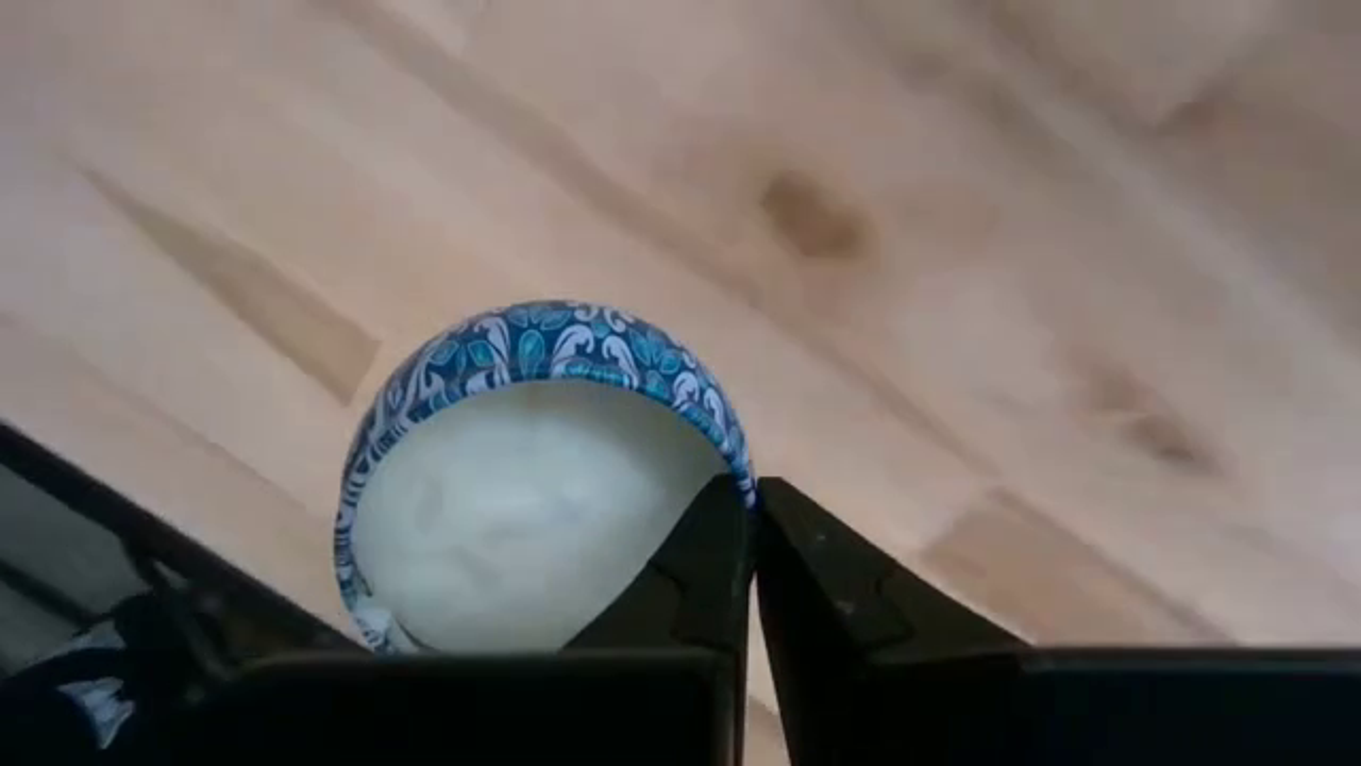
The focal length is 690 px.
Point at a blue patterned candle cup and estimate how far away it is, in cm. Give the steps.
Pixel: (549, 428)
Edge pixels: (345, 602), (689, 352)
Span in pixels = sqrt((689 - 345)^2 + (602 - 352)^2) = 425 px
Real span: about 6.1 cm
Depth = focal length * real span / span in pixels = 690 * 6.1 / 425 = 9.9 cm
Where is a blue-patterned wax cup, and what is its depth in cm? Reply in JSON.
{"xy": [545, 339], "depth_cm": 8.9}
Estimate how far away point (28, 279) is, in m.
0.245
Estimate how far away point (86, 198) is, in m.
0.229
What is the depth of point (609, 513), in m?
0.104
